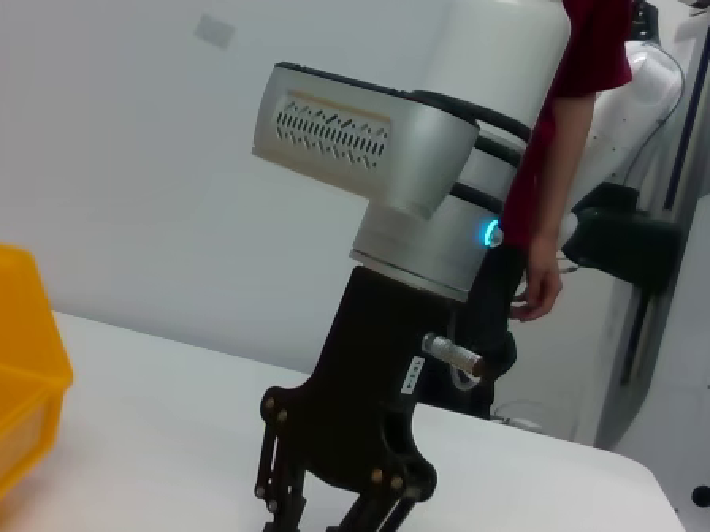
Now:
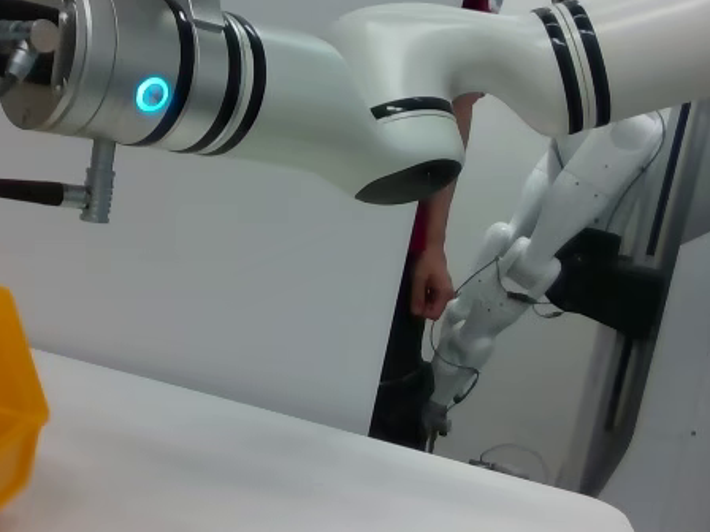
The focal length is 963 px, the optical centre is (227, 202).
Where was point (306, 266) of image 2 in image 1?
[326, 225]
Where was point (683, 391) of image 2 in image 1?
[700, 345]
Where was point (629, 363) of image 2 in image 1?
[646, 317]
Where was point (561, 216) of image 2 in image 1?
[578, 170]
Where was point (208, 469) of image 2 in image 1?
[231, 429]
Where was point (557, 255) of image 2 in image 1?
[573, 210]
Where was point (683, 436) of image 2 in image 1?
[700, 389]
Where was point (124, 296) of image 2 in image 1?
[142, 257]
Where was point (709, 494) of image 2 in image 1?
out of view
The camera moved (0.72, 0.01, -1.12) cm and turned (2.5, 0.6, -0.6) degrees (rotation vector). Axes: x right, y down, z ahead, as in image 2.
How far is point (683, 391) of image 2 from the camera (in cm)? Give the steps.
Same point in image 1: (700, 345)
Lens distortion: small
With the camera's turn undone = (700, 345) rotated by (-2.5, -0.6, 0.6) degrees = (689, 392)
Parallax in x = 689 - 683 = 6 px, too small to triangulate
Depth ~ 190.6 cm
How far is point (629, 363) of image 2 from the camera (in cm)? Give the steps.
Same point in image 1: (646, 317)
Lens distortion: small
With the camera's turn undone = (646, 317) rotated by (-2.5, -0.6, 0.6) degrees = (635, 364)
Parallax in x = 635 - 629 = 6 px, too small to triangulate
Depth ~ 199.0 cm
